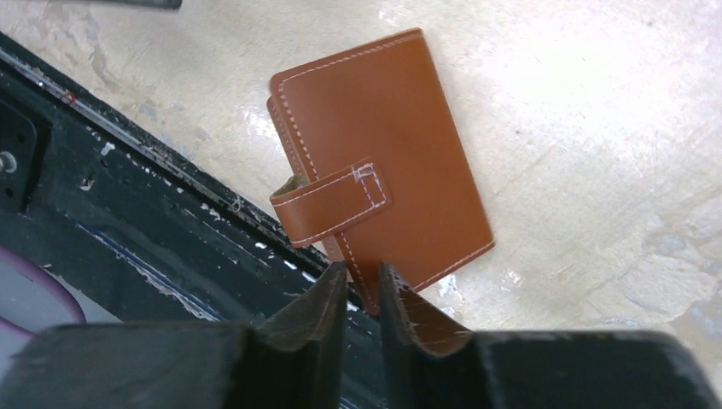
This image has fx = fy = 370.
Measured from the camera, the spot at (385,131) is 0.150m away.
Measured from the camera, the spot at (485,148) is 0.174m away.
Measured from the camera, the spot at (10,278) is 0.269m away.
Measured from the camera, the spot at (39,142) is 0.229m away.
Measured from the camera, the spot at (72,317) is 0.261m away.
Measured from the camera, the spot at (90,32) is 0.211m away.
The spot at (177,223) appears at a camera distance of 0.225m.
